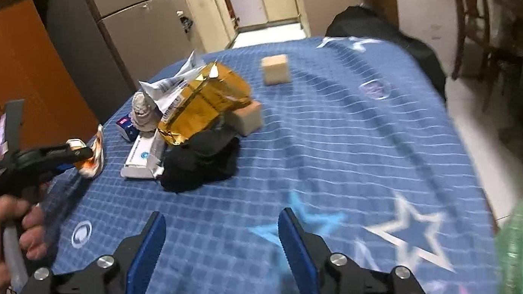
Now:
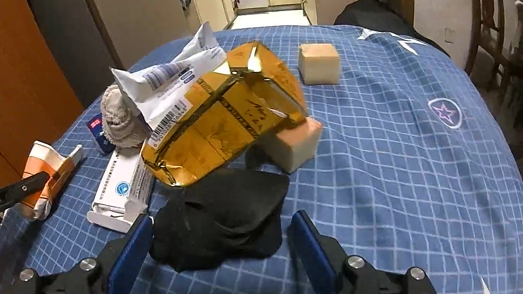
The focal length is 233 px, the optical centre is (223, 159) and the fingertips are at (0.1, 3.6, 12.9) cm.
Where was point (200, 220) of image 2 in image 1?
[188, 154]
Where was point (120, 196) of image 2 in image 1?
[143, 158]
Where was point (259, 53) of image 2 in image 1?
[217, 66]
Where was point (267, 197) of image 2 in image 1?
[223, 137]
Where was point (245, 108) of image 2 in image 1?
[212, 97]
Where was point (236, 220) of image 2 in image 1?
[206, 151]
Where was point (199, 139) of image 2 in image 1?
[189, 117]
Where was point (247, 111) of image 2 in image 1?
[213, 98]
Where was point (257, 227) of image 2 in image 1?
[218, 155]
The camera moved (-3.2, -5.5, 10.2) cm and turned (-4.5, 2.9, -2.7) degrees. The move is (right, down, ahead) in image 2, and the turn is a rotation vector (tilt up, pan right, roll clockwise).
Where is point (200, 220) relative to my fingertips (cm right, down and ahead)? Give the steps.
Same point in image 1: (188, 154)
Lens distortion: small
With the camera's turn undone = (188, 154) rotated by (4.5, -2.9, 2.7) degrees = (176, 134)
Shift in y = 134 - 220 = -86 px
Pixels from centre = 134 - 159 = -25 px
Depth = (focal length * move down - pixels from centre * move ahead) / shift = (233 * (-5.5) - (-25) * 10.2) / (-86) = (-1281.5 - (-255)) / (-86) = -1026.5 / (-86) = 11.9 cm
Right of the camera = (x - centre x) * depth / focal length = (200 - 223) * 11.9 / 233 = -1.2 cm
Down from the camera = (y - centre y) * depth / focal length = (220 - 159) * 11.9 / 233 = 3.1 cm
From the fingertips = (right, down, depth) - fingertips = (-1.2, 3.1, 11.9) - (0.1, 3.6, 12.9) = (-1.3, -0.5, -1.0) cm
Between the fingers? yes
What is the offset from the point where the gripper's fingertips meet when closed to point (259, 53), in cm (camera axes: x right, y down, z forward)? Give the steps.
Same point in image 1: (217, 66)
Lens distortion: too large to triangulate
Depth: about 11.5 cm
Right of the camera: about 2.0 cm
Down from the camera: about -5.8 cm
From the fingertips = (right, down, depth) - fingertips = (2.0, -5.8, 11.5) - (0.1, 3.6, 12.9) = (1.9, -9.4, -1.4) cm
Between the fingers? no
